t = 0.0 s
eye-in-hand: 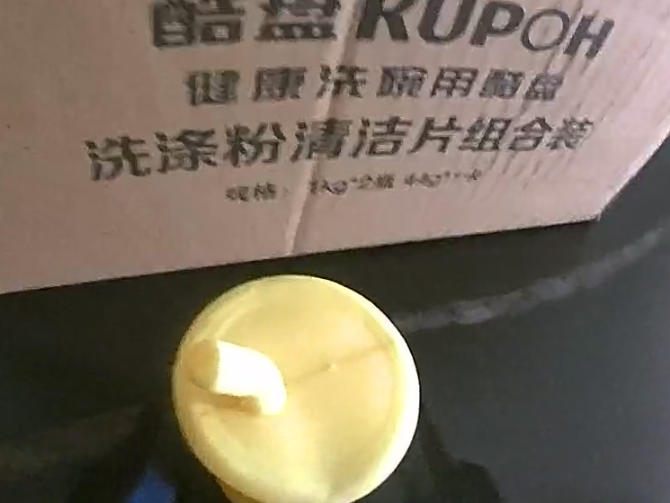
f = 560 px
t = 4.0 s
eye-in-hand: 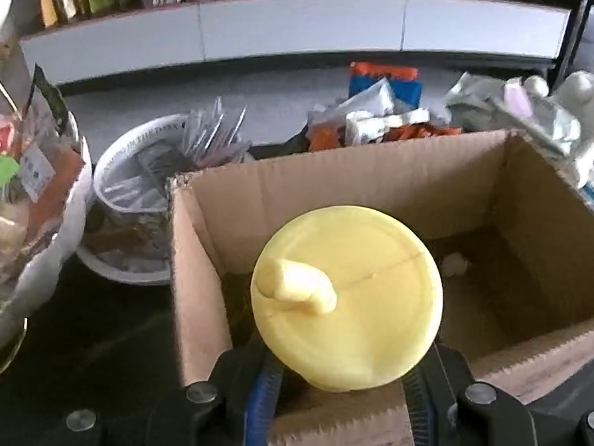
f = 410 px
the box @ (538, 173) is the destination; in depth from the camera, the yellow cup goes farther
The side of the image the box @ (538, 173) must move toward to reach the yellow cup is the left.
